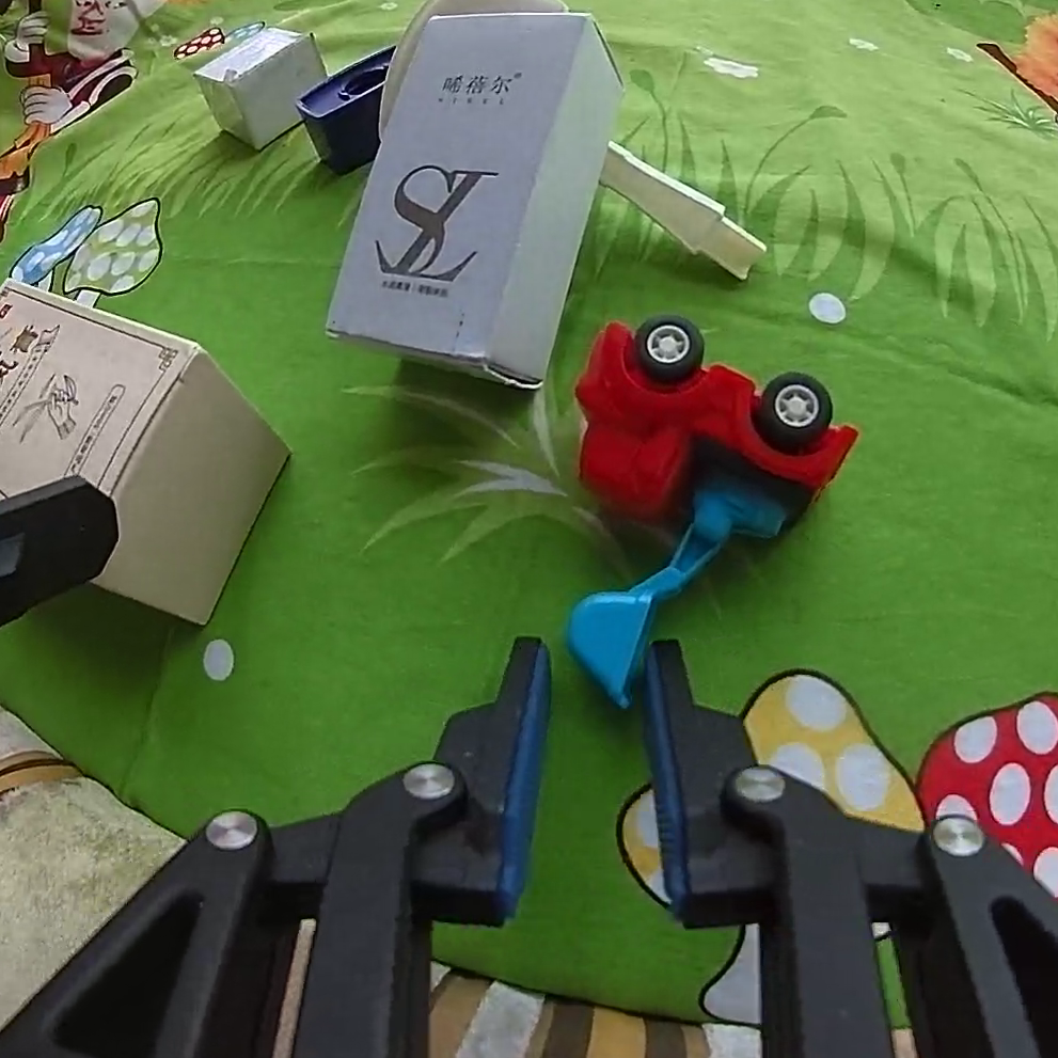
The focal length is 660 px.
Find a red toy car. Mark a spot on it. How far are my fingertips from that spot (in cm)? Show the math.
Where the fingertips would meet: pixel (605, 666), depth: about 12.9 cm
Red toy car: pixel (669, 415), depth: about 11.8 cm
Ahead = object depth - fingertip depth = 11.8 - 12.9 = -1.1 cm
Right of the fingertips: about 1.1 cm
Down from the fingertips: about -4.9 cm
Straight-line distance = sqrt(ahead^2 + right^2 + down^2) = sqrt((-1.1)^2 + 1.1^2 + (-4.9)^2) = 5.1 cm
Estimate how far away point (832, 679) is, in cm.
12.4
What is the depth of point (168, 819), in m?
0.117
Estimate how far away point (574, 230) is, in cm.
14.4
